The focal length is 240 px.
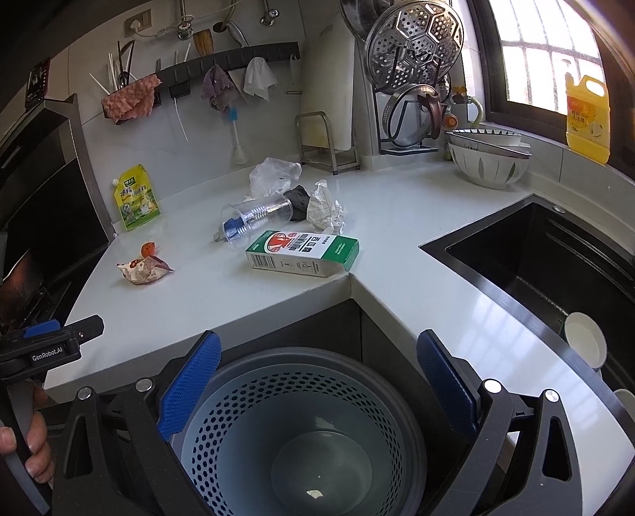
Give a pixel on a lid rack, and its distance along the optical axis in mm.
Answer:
[379,126], 517 mm

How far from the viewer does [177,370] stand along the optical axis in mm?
76

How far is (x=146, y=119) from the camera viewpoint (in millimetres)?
472

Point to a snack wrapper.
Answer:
[143,270]

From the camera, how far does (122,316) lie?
0.834 feet

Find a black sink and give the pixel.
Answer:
(556, 270)

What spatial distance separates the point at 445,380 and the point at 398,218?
0.30m

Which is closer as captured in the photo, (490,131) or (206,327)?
(206,327)

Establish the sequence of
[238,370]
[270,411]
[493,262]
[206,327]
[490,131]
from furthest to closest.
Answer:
[490,131] > [493,262] > [270,411] > [238,370] > [206,327]

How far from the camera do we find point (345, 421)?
1.063ft

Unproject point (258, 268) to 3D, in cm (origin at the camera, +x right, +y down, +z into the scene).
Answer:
(-7.3, -0.3, 29.1)

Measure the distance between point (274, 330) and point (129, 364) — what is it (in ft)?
0.58

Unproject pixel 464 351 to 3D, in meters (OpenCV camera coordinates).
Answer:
(0.115, 0.064, 0.161)

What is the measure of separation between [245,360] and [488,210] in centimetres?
44.3

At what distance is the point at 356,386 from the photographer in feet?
0.82

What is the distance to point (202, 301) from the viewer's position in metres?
0.26

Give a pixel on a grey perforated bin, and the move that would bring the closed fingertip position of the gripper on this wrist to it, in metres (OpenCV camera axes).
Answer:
[302, 433], offset (-0.032, 0.264, 0.251)

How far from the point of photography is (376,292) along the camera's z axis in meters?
0.23

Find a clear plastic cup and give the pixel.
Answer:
(258, 216)

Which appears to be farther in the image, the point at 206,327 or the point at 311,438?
the point at 311,438

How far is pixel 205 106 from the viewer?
1.761 ft

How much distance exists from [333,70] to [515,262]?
0.62 m
